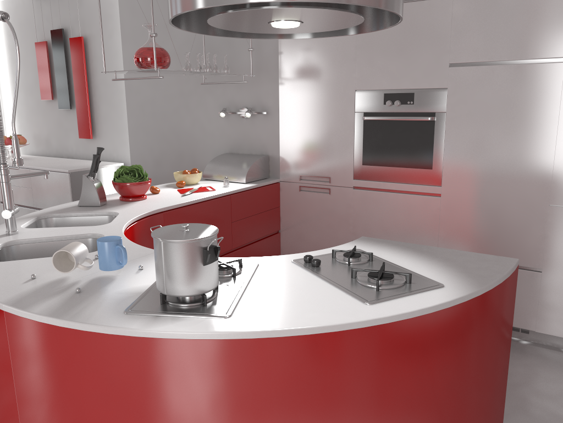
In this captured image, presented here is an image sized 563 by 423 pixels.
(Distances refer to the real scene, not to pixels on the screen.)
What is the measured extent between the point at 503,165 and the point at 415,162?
1.71 feet

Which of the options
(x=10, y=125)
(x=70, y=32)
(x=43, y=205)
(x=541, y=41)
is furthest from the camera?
(x=10, y=125)

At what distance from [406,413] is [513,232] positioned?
6.07 ft

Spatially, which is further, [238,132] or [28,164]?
[28,164]

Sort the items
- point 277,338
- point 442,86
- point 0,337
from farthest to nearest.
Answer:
point 442,86 > point 0,337 > point 277,338

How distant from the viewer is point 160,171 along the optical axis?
435 centimetres

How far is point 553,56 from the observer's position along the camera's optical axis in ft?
8.53

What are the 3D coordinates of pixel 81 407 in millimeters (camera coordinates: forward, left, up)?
(1336, 549, -537)

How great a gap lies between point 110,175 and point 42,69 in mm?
1597

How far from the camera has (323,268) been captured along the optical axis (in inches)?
65.3

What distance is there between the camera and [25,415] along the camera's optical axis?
1455 mm

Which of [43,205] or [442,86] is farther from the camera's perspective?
[43,205]

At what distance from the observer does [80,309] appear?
53.5 inches

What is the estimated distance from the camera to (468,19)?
110 inches

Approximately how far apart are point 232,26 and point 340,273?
84cm

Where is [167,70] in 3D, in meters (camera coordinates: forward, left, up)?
(2.79, 0.65, 0.80)

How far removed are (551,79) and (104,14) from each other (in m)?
3.92

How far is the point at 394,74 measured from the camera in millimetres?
3073

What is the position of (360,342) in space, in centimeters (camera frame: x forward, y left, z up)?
(128, -21, -34)

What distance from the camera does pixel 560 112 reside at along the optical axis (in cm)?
263

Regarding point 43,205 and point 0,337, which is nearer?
point 0,337

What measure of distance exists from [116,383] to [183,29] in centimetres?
102

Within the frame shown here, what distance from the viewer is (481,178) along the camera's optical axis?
2.91 m
